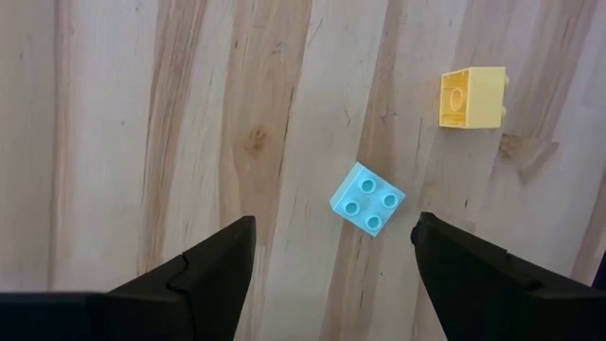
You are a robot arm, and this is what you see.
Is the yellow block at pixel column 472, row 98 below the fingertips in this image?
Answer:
No.
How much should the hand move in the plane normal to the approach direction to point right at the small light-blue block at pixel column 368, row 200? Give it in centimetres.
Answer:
The in-plane displacement from the gripper axis to the small light-blue block at pixel column 368, row 200 amounts to 2.6 centimetres to the right and 2.0 centimetres down.
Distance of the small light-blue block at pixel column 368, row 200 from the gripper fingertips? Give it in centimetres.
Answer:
7.3 centimetres away.
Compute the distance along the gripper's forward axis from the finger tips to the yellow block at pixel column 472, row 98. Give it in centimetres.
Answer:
The yellow block at pixel column 472, row 98 is 6.6 centimetres ahead.
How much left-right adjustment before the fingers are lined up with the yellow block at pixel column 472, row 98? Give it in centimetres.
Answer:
About 7.7 centimetres to the right.
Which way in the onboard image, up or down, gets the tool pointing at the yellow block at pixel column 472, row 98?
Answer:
Shift up, then it points at the yellow block at pixel column 472, row 98.
